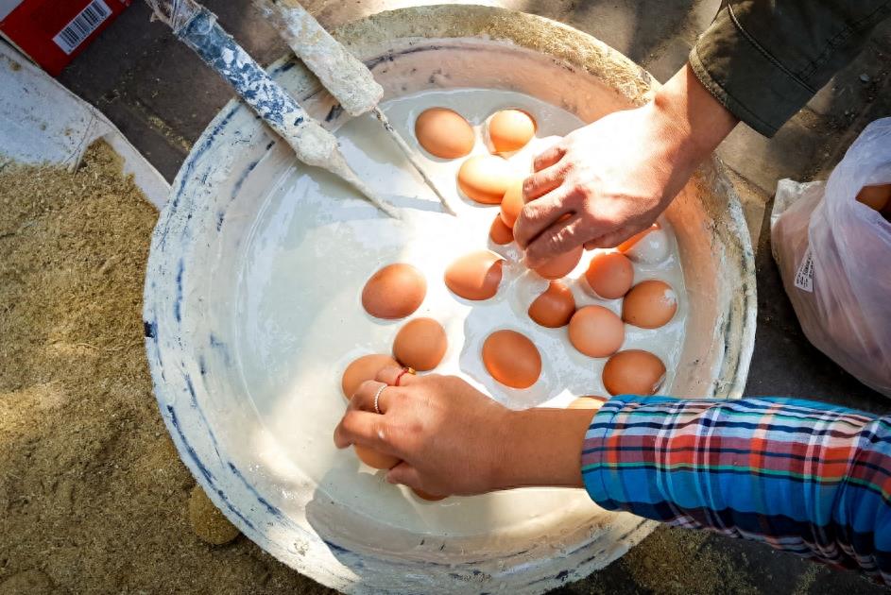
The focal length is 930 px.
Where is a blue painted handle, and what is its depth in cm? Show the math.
Pixel: (256, 88)
Endpoints: (190, 20), (328, 158)
Size in pixels = sqrt((328 - 190)^2 + (158 - 20)^2) = 195 px
Physical size: about 15.4 cm
Depth = focal length * physical size / size in pixels = 930 * 15.4 / 195 = 73.4 cm
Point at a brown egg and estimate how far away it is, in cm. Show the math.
Pixel: (394, 292)
Endpoints: (362, 306), (423, 278)
Size in pixels = sqrt((423 - 362)^2 + (306 - 278)^2) = 67 px
Physical size: about 5.7 cm
Depth = focal length * physical size / size in pixels = 930 * 5.7 / 67 = 79.1 cm
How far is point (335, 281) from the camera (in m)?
0.807
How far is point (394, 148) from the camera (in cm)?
84.0
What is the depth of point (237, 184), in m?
0.770
